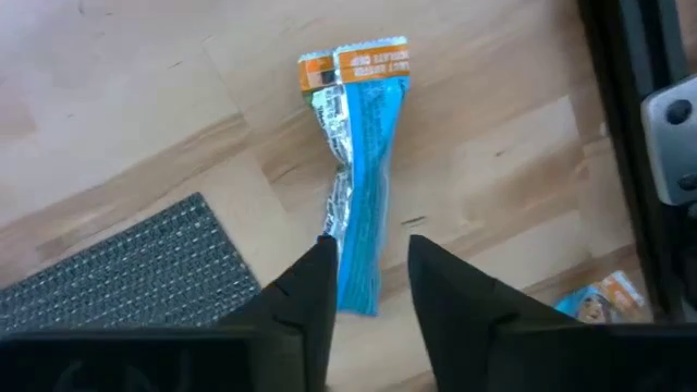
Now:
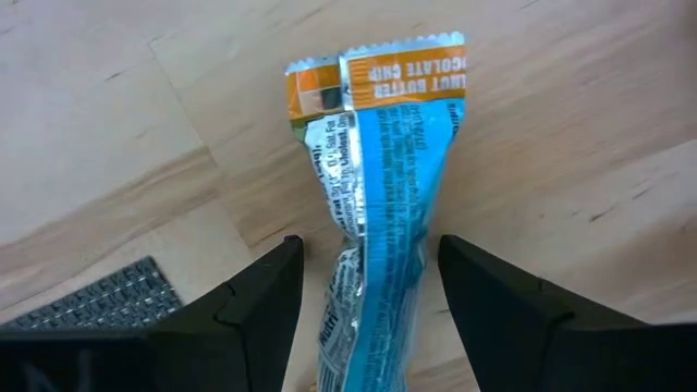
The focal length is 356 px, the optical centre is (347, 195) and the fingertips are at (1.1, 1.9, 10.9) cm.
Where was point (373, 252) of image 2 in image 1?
[357, 168]
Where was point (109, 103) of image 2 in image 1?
[171, 84]
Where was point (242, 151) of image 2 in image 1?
[265, 115]
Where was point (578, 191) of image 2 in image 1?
[486, 136]
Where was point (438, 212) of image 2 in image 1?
[396, 149]
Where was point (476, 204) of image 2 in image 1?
[421, 147]
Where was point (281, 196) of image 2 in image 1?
[292, 145]
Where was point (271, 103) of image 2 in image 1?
[286, 82]
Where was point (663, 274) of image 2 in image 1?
[543, 191]
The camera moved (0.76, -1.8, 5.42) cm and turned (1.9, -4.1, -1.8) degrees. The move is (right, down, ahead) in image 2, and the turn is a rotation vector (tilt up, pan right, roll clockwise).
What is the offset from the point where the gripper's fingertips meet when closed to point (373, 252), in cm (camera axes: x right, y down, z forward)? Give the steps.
Match in image 1: (357, 168)
Lens distortion: small
With the camera's turn undone = (357, 168) rotated by (-1.9, 4.1, 1.8) degrees = (383, 180)
Parallax in y = 180 - 252 = -72 px
Pixels from centre = 180 - 195 = -15 px
Depth = (focal length * move down - pixels from centre * move ahead) / parallax = (356 * (-1.8) - (-15) * 5.42) / (-72) = (-640.8 - (-81.3)) / (-72) = -559.5 / (-72) = 7.8 cm
Right of the camera = (x - centre x) * depth / focal length = (373 - 347) * 7.8 / 356 = 0.6 cm
Down from the camera = (y - centre y) * depth / focal length = (252 - 195) * 7.8 / 356 = 1.2 cm
From the fingertips = (right, down, depth) - fingertips = (0.6, 1.2, 7.8) - (1.1, 1.9, 10.9) = (-0.5, -0.7, -3.1) cm
Is that point where the fingertips would close? maybe
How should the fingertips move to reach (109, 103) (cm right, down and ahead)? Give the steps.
Match in image 1: (171, 84)
Lens distortion: small
With the camera's turn undone = (171, 84) rotated by (-1.9, 4.1, 1.8) degrees = (206, 95)
Parallax in x = 206 - 109 = 97 px
Pixels from centre = 206 - 347 = -141 px
Depth = (focal length * move right - pixels from centre * move ahead) / parallax = (356 * 0.76 - (-141) * 5.42) / 97 = (270.56 - (-764.22)) / 97 = 1034.78 / 97 = 10.7 cm
Right of the camera = (x - centre x) * depth / focal length = (109 - 347) * 10.7 / 356 = -7.2 cm
Down from the camera = (y - centre y) * depth / focal length = (103 - 195) * 10.7 / 356 = -2.8 cm
From the fingertips = (right, down, depth) - fingertips = (-7.2, -2.8, 10.7) - (1.1, 1.9, 10.9) = (-8.3, -4.7, -0.2) cm
Is that point where the fingertips would close? no
